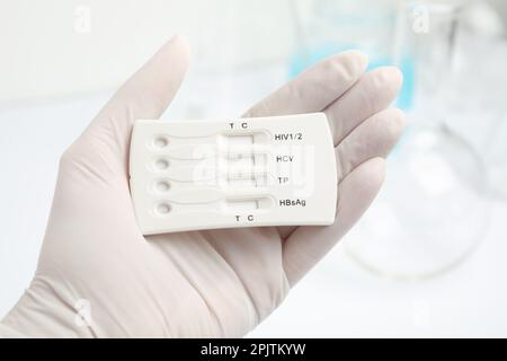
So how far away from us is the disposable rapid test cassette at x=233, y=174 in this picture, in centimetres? Estimated at 33.1 cm.
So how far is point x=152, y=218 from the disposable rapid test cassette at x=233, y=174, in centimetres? 3.6 cm or so.
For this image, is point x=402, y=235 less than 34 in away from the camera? Yes.
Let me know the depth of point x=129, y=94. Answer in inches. The camera is 13.6 in from point x=129, y=94.
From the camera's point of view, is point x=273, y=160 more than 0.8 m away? No.
